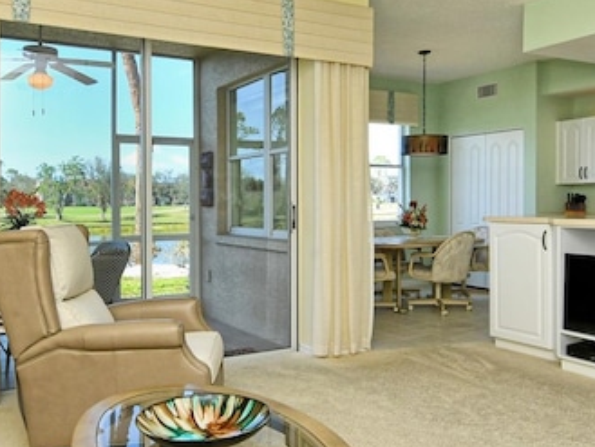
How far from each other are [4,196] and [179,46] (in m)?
1.52

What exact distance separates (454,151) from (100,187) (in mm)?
5741

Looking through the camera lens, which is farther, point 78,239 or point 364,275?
point 364,275

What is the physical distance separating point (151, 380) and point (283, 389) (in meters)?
1.29

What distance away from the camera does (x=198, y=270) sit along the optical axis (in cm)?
442

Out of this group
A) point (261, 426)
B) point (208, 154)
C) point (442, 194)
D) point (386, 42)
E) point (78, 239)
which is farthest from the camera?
point (442, 194)

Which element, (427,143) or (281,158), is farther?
(427,143)

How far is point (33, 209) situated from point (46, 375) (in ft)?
4.54

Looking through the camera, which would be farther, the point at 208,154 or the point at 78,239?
the point at 208,154

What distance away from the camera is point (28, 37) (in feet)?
11.6

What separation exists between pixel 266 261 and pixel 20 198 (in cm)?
192

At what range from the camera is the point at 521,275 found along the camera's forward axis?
15.2 feet

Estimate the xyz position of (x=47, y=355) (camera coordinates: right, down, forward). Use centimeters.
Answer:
(-106, 56, 252)

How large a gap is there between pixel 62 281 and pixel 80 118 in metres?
1.39

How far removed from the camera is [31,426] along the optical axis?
8.28 ft

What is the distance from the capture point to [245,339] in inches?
187

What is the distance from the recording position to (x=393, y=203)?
27.5 feet

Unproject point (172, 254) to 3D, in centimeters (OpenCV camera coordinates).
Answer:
(-88, 21, 424)

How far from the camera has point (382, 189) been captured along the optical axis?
8297mm

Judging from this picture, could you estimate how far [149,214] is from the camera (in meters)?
4.04

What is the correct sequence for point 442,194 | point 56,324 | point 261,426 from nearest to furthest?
1. point 261,426
2. point 56,324
3. point 442,194

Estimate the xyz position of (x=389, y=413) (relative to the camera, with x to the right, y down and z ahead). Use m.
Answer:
(0.48, 1.00, 3.30)

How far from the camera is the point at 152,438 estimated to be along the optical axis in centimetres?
171
